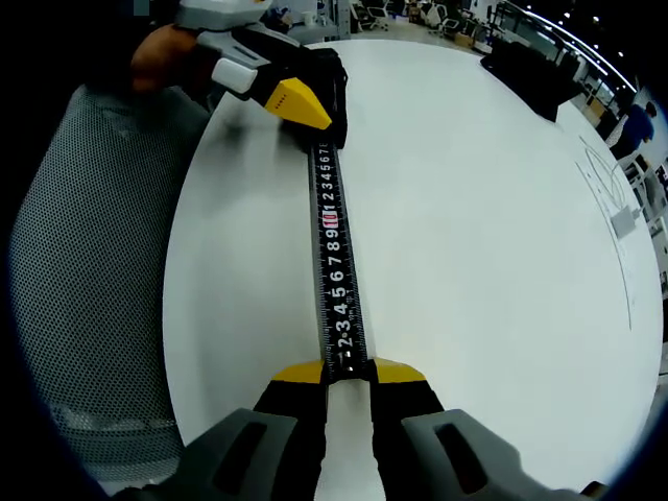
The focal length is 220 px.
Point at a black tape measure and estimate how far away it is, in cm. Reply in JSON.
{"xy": [337, 294], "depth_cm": 12.5}
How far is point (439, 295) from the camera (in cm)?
13.7
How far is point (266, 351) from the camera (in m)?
0.13
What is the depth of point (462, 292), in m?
0.14
